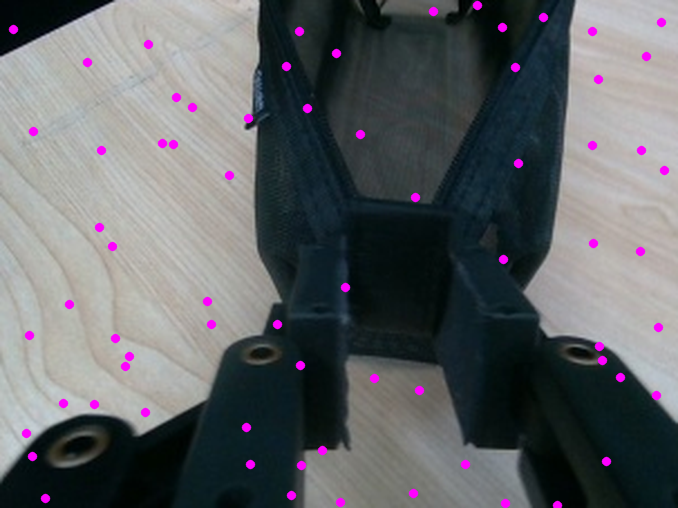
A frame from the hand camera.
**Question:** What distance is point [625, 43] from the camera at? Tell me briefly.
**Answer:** 24.0cm or so.

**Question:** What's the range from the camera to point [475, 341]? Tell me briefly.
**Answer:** It's 7.7cm away.

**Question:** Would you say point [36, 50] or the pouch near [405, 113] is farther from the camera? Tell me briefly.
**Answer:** Point [36, 50] is the more distant one.

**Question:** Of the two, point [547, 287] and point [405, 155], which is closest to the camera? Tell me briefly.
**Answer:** Going with point [547, 287].

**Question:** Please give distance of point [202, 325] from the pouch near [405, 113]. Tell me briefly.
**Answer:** roughly 12.2cm

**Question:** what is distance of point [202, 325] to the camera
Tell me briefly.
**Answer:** I'd estimate 16.7cm.

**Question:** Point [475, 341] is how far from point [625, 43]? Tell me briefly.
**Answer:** Roughly 23.6cm in a straight line.

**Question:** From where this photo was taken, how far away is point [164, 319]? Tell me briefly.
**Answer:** Depth: 16.9cm.

